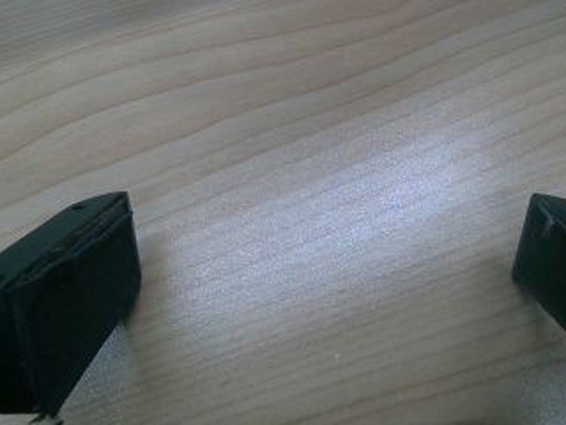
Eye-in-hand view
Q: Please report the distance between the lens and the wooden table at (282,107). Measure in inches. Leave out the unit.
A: 4.7
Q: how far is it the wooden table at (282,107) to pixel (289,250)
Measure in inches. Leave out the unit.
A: 1.8
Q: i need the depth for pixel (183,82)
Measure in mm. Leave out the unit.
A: 123
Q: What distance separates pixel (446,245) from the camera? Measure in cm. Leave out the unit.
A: 10.2
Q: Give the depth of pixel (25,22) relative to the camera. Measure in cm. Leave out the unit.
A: 13.3
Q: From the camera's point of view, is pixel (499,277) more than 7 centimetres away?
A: Yes.
